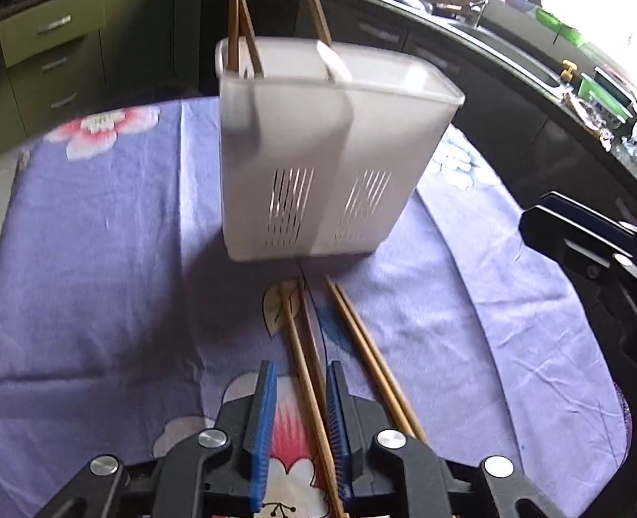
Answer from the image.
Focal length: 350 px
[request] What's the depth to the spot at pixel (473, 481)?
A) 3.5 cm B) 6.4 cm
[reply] B
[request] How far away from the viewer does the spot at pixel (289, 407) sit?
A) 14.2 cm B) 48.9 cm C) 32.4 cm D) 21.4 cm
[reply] D
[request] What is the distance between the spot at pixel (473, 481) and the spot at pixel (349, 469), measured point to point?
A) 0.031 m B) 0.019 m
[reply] A
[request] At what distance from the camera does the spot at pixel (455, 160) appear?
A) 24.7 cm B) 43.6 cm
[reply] B
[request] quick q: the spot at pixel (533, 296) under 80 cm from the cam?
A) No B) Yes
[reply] B
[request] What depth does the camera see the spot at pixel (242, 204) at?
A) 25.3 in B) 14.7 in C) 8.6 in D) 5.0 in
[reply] C
